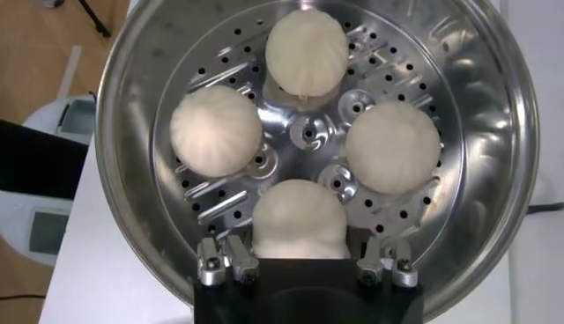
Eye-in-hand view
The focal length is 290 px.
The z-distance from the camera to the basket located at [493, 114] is 21.3 centimeters.
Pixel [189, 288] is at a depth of 17.6 centimeters.
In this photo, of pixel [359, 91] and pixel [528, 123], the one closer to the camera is pixel [528, 123].
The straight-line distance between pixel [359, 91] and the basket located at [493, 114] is 10.9 centimeters.
